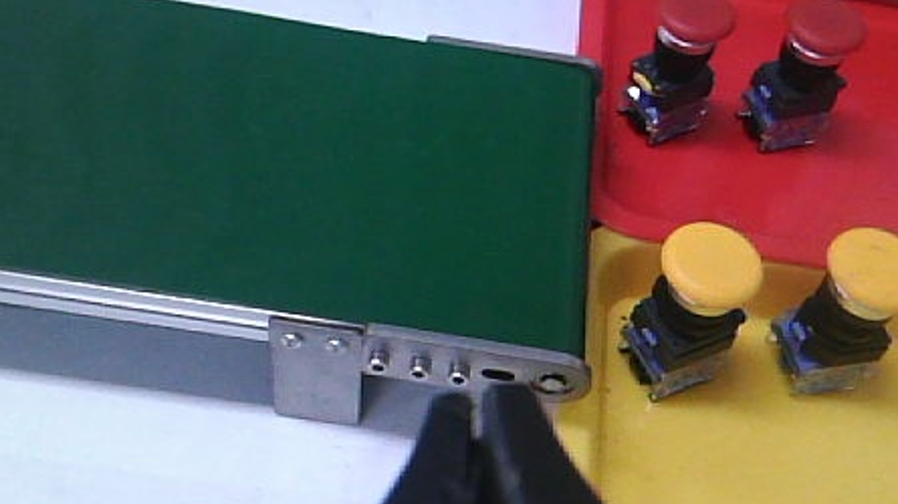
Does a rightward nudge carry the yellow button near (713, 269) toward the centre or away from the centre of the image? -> Away from the centre.
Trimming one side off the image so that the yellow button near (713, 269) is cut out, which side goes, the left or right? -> Right.
